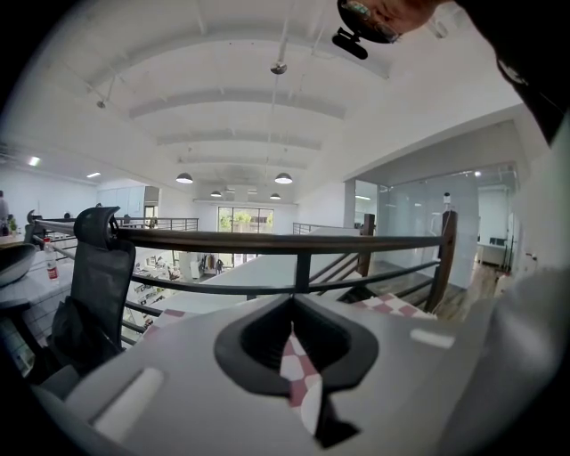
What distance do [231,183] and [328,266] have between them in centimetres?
497.7

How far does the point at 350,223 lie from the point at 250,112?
368.5 centimetres

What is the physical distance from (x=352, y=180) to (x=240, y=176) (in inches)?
161.31

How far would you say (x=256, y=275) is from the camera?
73.10 inches

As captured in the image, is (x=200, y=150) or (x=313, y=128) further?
(x=200, y=150)

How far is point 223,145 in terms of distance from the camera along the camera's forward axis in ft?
11.492

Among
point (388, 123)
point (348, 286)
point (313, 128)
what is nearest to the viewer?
point (348, 286)

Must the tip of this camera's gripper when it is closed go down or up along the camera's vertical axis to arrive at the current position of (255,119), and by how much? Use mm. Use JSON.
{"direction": "up", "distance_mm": 2760}

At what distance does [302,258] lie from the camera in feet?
1.750

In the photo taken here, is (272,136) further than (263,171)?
No

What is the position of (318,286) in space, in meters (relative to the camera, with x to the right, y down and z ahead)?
(0.138, 0.257, 0.562)

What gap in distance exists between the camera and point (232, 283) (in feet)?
5.791

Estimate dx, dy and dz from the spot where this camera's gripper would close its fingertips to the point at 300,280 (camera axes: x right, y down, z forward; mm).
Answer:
(47, 166, 428)

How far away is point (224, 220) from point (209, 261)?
6.071 feet

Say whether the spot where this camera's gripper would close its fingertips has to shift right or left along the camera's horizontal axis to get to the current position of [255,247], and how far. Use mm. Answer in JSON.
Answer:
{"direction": "left", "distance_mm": 124}

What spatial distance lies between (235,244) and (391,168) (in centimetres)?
364.4

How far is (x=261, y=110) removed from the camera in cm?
248.8

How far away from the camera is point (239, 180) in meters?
5.181

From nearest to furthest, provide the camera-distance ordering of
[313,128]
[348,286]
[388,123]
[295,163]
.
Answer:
[348,286], [388,123], [313,128], [295,163]

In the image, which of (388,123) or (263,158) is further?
(263,158)

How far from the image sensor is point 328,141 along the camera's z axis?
3428 mm

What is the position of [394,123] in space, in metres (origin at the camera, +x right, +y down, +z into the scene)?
(1.571, -1.539, 1.340)

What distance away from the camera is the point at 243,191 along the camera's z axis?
5.204 metres

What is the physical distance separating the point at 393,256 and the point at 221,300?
4.329m

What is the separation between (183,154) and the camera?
355.9 cm

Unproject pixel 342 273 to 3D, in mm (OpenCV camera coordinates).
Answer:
(1012, 835, 2303)

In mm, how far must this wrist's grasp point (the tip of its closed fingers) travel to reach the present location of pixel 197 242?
458
